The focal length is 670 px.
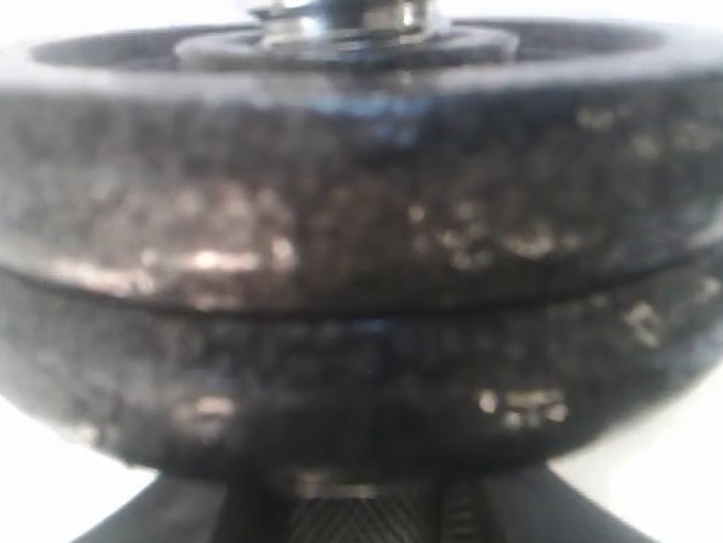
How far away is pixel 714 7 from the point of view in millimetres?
202

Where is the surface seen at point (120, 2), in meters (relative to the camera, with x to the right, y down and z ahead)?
(-0.060, -0.067, 0.164)

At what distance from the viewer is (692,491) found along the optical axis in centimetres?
21.1

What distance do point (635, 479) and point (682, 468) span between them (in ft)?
0.050

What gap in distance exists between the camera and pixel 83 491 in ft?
0.563

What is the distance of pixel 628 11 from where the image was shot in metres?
0.196

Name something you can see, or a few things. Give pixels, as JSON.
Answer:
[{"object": "plate", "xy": [345, 156]}]

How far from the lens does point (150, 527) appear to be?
0.069 meters

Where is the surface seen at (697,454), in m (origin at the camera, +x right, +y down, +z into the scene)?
(0.100, 0.054, 0.211)

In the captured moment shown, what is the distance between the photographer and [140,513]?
7.2 cm

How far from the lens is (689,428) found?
0.690 feet

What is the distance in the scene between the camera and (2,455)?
170 mm
